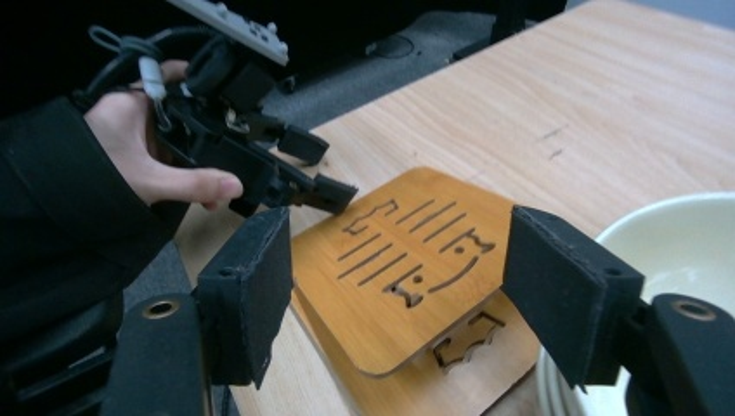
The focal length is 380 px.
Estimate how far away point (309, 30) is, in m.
1.380
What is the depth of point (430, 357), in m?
0.213
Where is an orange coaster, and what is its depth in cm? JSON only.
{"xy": [399, 262], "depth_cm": 22.5}
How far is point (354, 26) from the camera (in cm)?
148.2
